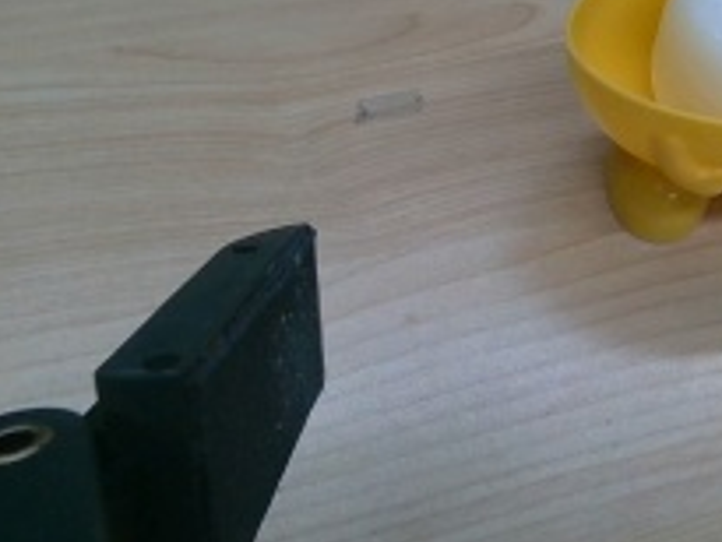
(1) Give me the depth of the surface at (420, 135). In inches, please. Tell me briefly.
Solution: From the viewpoint of this photo, the surface at (420, 135) is 9 inches away.
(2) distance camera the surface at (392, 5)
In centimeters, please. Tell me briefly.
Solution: The surface at (392, 5) appears at a camera distance of 27 centimeters.
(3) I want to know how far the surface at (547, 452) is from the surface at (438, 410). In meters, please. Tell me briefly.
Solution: Taking depth into account, the surface at (547, 452) and the surface at (438, 410) are 0.03 meters apart.
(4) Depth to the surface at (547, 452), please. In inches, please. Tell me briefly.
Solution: The estimated depth of the surface at (547, 452) from the camera is 7 inches.
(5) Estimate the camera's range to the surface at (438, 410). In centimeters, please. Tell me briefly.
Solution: Measured from the camera, the surface at (438, 410) is 19 centimeters away.
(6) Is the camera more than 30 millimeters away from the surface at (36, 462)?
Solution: Yes
